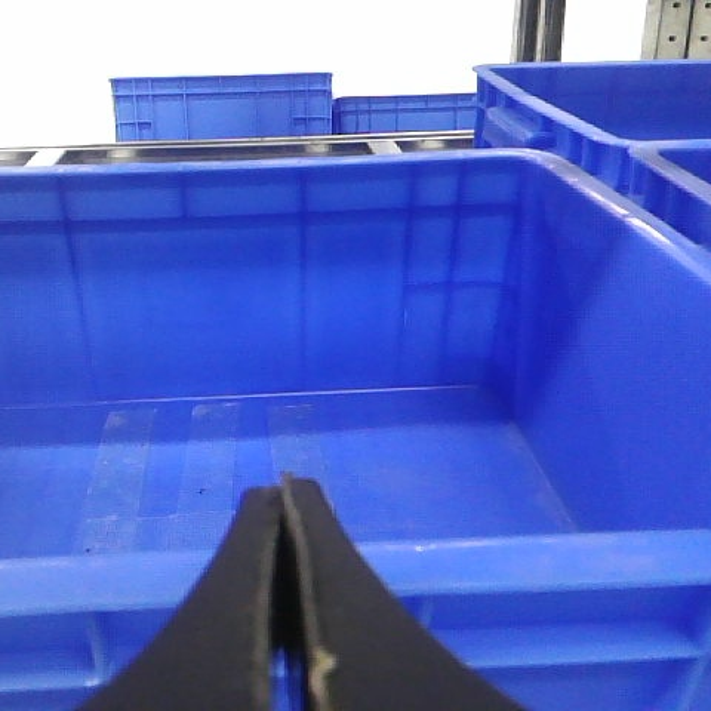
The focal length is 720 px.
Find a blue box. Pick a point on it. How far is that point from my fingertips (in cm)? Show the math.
Where the fingertips would meet: pixel (282, 537), depth ≈ 11.7 cm
Blue box: pixel (261, 104), depth ≈ 118.6 cm
Ahead = object depth − fingertip depth = 118.6 − 11.7 = 106.9 cm
Right of the fingertips ≈ -2.9 cm
Down from the fingertips ≈ -41.7 cm
Total distance = √(ahead² + right² + down²) = √(106.9² + (-2.9)² + (-41.7)²) = 114.8 cm
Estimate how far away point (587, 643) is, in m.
0.15
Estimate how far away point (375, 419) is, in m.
0.44
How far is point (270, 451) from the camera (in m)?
0.42
